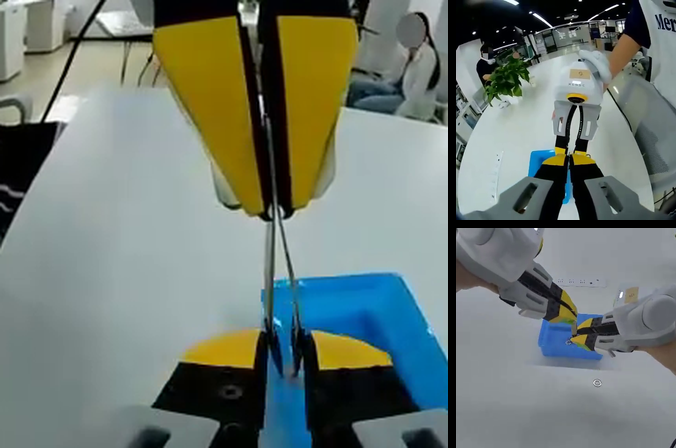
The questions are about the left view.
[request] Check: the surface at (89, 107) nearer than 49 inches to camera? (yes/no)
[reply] yes
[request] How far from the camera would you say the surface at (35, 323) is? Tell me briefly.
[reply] Seen from the camera, the surface at (35, 323) lies at a depth of 23.5 centimeters.
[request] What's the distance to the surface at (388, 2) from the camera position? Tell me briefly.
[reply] The surface at (388, 2) is at a depth of 333.9 centimeters.
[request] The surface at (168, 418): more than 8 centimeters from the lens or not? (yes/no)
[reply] no
